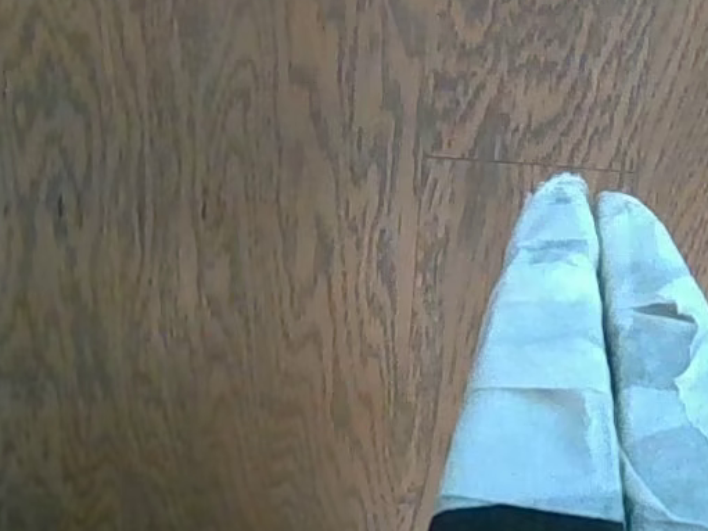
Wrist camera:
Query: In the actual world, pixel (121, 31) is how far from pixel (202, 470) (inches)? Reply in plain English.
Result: Close to 11.0 inches.
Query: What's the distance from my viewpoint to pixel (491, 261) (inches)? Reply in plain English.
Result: Depth: 21.8 inches.
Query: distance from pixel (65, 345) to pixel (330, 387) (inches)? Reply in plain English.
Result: roughly 6.7 inches
